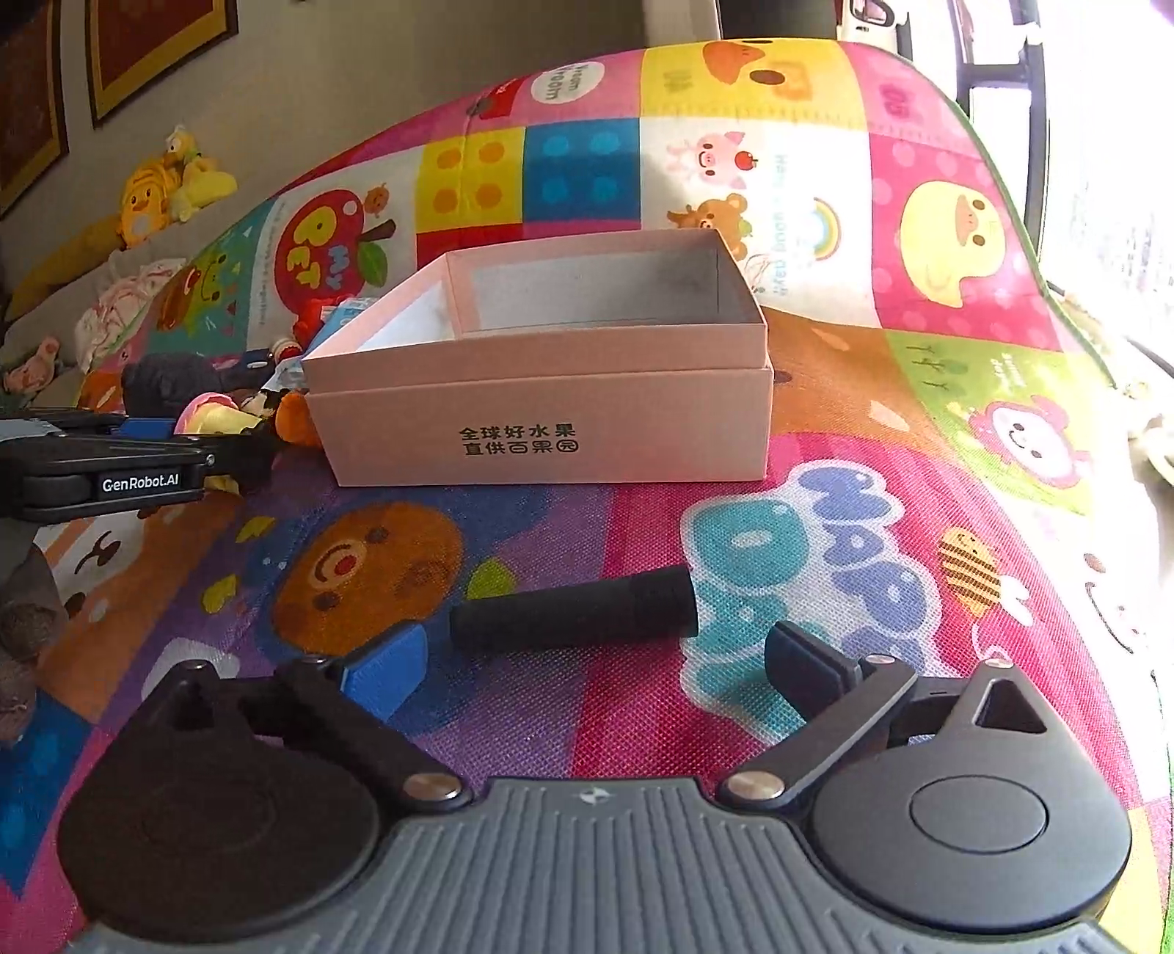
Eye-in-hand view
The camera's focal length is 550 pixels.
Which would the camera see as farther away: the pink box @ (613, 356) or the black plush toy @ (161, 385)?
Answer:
black plush toy
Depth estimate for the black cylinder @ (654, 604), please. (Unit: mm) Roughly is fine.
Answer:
154
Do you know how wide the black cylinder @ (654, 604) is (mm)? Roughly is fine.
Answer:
18
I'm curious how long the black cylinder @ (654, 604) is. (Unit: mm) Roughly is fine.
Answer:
73
